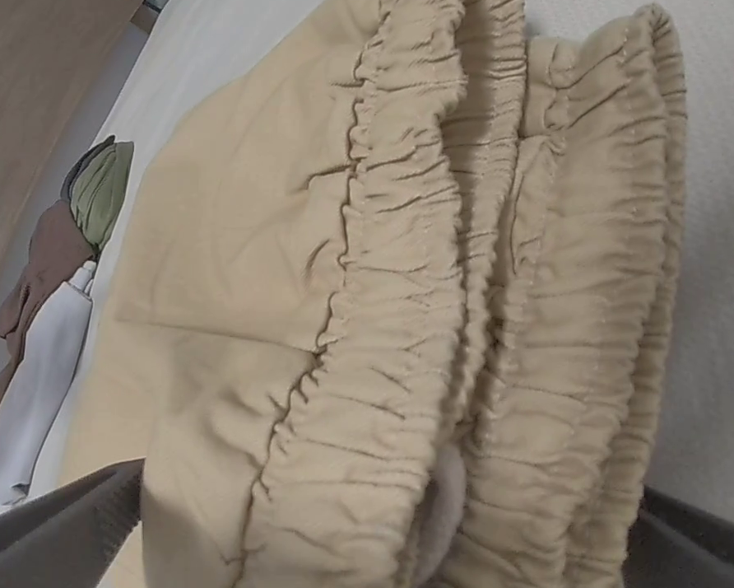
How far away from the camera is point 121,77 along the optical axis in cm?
102.1

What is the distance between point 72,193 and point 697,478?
2.043 ft

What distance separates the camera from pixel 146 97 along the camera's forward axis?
0.58 meters

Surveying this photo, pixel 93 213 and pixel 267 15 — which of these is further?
pixel 93 213

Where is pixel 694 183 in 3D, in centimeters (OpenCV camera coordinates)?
(6.6, -2.1, 7.2)

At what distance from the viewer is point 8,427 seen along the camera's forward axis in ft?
1.20

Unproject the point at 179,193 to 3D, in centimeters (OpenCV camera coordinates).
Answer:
(-8.6, -4.5, 18.2)

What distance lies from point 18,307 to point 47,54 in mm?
860

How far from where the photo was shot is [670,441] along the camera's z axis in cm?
6.5

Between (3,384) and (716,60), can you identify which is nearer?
(716,60)

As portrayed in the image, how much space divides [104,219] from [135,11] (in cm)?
108.6

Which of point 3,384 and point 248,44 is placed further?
point 3,384

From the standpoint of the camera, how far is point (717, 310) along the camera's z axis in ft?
0.21

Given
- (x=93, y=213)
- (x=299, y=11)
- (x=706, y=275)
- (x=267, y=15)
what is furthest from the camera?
(x=93, y=213)

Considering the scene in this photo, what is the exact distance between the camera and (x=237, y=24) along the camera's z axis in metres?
0.36

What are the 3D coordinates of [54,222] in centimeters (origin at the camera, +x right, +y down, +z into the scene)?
(-40.4, -8.5, 46.7)

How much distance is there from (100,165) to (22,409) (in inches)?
12.04

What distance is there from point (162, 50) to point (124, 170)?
1.269ft

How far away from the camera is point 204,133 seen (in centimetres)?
18.2

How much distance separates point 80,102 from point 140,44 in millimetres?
309

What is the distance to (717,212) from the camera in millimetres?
68

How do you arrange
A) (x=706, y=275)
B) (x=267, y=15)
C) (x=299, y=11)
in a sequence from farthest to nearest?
(x=267, y=15) > (x=299, y=11) > (x=706, y=275)

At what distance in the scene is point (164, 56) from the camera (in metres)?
0.62
